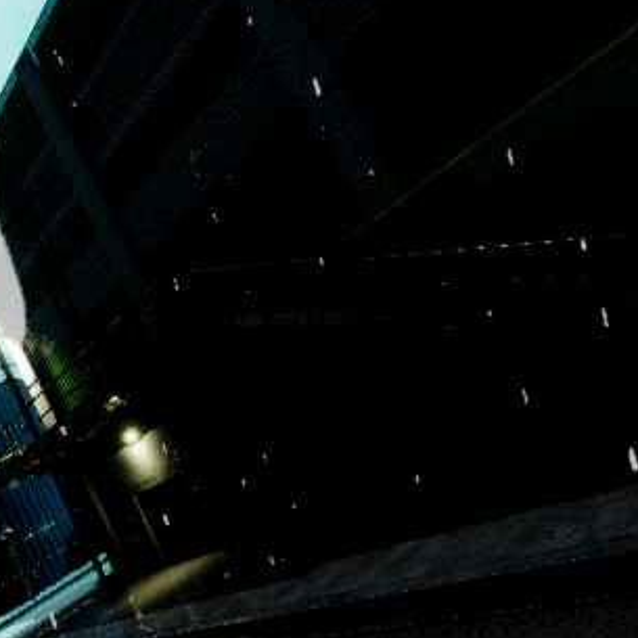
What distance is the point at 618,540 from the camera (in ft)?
23.6

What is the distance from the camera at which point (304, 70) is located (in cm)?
1259

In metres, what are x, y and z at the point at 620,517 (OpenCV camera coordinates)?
(3.25, 2.11, 7.77)

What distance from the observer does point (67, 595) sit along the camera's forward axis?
101ft

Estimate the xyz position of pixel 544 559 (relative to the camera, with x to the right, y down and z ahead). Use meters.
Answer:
(2.40, 2.55, 7.67)

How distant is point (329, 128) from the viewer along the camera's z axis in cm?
1264

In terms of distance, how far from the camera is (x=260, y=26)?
12911 mm

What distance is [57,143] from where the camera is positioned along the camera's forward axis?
18.3m

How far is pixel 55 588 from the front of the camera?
3339 centimetres

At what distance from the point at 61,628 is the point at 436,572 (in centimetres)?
1608

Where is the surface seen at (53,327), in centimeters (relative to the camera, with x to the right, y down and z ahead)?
(-884, 14, 2155)

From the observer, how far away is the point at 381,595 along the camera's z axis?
9.21m

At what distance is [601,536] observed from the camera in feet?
24.8
